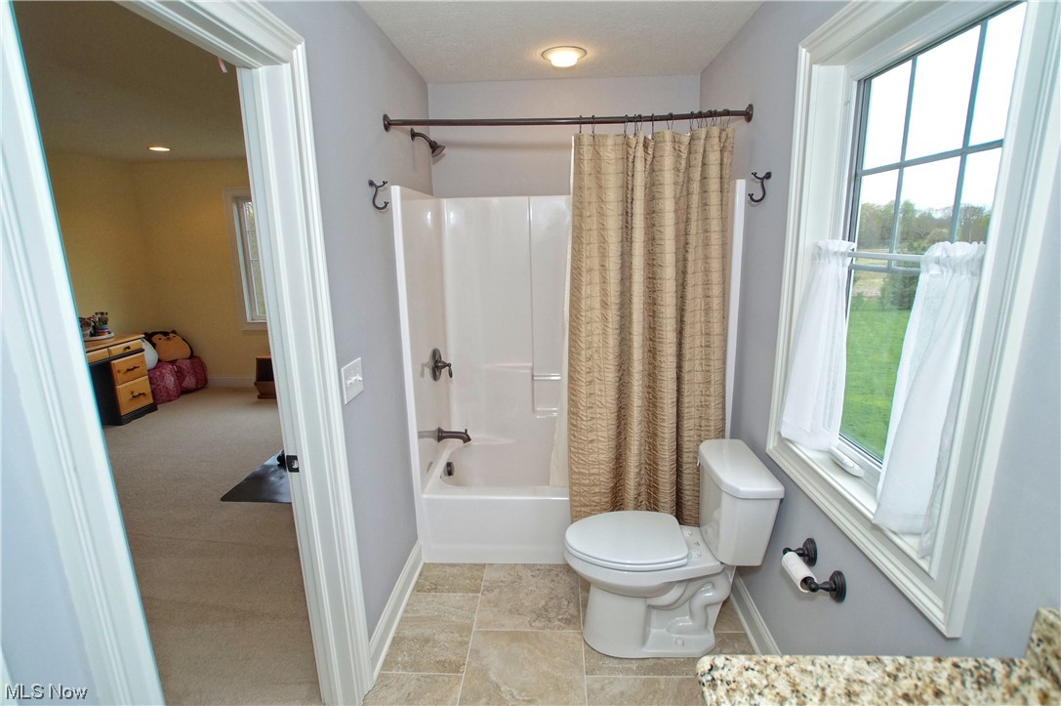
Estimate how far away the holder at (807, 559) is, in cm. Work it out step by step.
Edge pixels: (790, 547), (836, 602)
Actual size ≈ 21.8 cm
Size in the image = √((836 − 790)² + (602 − 547)²) = 72 px
Focal length ≈ 470 px
Depth = focal length × actual size ÷ size in the image = 470 × 21.8 ÷ 72 = 142.3 cm
